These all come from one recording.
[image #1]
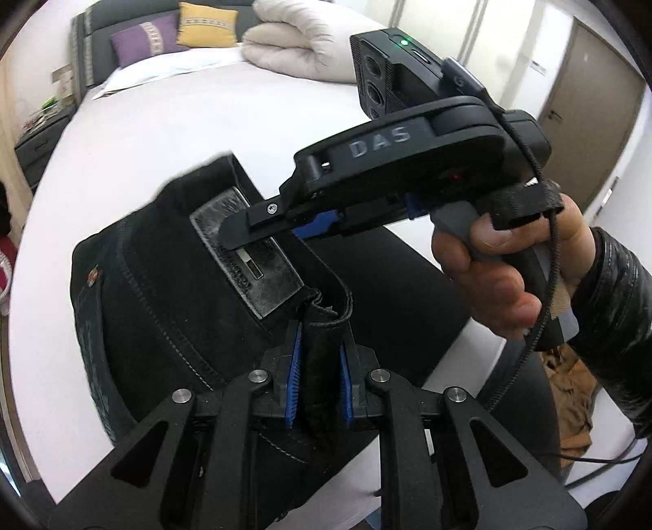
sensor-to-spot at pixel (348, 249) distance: 25.6 centimetres
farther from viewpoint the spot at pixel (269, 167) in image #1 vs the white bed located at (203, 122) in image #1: the white bed located at (203, 122) in image #1
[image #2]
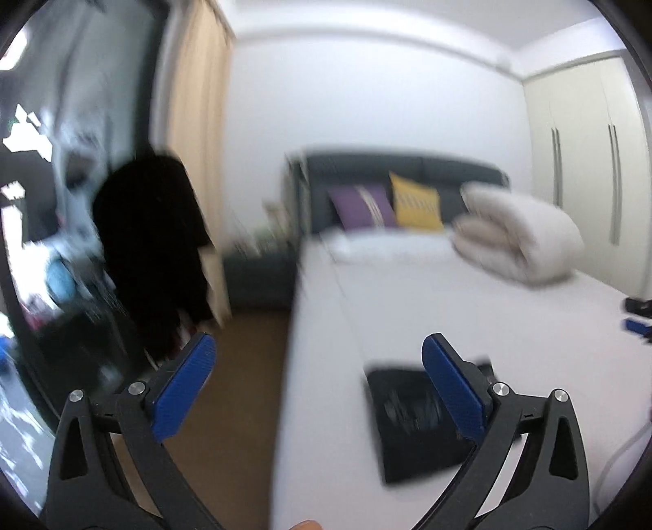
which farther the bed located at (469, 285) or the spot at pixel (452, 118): the spot at pixel (452, 118)
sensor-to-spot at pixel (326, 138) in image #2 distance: 173.6 centimetres
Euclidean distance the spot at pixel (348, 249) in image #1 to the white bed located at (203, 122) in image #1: 43.1 centimetres
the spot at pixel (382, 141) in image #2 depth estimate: 173.3 centimetres
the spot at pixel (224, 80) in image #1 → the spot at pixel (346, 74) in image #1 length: 46.2 centimetres
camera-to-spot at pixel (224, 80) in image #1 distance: 69.3 centimetres
